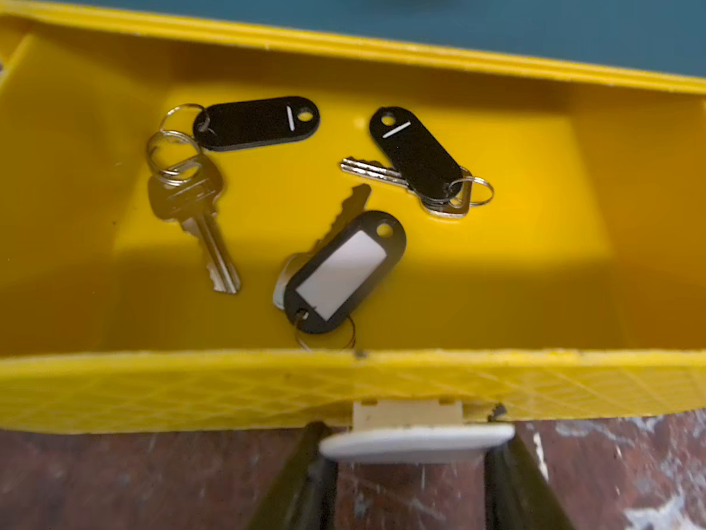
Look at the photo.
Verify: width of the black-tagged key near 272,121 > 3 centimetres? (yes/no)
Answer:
no
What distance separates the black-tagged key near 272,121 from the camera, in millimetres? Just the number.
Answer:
160
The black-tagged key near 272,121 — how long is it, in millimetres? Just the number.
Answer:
48
